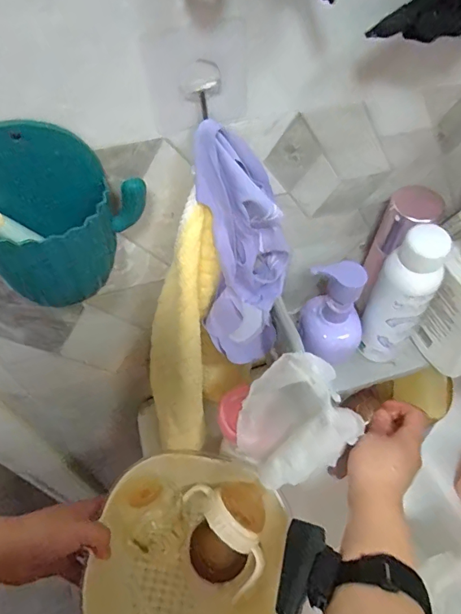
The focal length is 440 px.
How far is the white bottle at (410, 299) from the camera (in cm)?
41.2
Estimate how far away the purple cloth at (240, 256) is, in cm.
36.4
